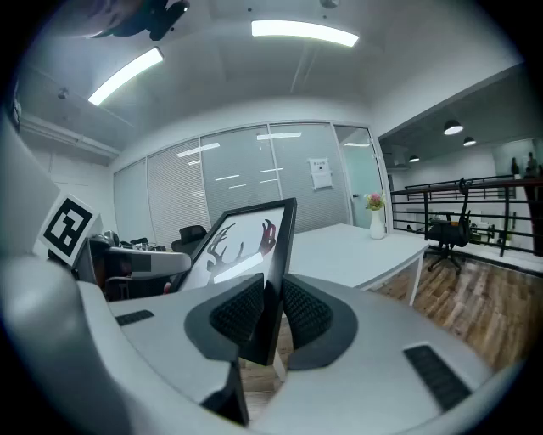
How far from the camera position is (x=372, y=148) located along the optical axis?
201.3cm

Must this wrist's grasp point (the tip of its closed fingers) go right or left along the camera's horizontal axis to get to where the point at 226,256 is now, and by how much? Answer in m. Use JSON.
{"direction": "left", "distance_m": 0.051}

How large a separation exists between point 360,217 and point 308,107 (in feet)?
7.420

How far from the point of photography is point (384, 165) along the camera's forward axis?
6.361 feet

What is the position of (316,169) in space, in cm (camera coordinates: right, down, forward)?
(66.4, -68.8, 189.2)

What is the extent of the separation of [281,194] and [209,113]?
1.872 metres

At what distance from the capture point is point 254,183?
1.833 metres

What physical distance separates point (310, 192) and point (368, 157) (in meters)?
1.488

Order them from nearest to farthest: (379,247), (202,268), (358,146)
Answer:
(202,268)
(379,247)
(358,146)

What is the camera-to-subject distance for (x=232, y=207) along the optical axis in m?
1.819

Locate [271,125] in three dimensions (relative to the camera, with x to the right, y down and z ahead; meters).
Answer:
(-0.026, -1.410, 1.817)

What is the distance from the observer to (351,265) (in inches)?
21.44

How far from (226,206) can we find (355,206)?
227.1 cm

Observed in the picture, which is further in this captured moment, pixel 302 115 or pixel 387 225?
pixel 387 225

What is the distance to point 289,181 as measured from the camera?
1869 mm

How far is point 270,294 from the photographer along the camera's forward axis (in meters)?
0.102

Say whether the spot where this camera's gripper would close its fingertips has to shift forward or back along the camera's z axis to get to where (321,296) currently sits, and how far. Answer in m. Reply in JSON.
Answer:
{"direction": "back", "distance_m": 0.038}

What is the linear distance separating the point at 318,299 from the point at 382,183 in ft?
9.498

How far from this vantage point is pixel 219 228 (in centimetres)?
19.8

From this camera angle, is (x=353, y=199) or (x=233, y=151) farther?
(x=353, y=199)

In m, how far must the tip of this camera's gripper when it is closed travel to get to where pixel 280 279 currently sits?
0.015

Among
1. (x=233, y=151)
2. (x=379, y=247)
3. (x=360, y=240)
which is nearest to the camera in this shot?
(x=379, y=247)

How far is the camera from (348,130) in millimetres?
1975

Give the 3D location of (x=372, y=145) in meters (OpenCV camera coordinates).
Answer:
(1.957, -1.347, 2.004)

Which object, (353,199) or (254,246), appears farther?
(353,199)

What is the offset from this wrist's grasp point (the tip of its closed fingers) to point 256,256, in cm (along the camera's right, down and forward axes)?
(-1.2, -0.6, 3.0)

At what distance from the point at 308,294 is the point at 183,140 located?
2.542 metres
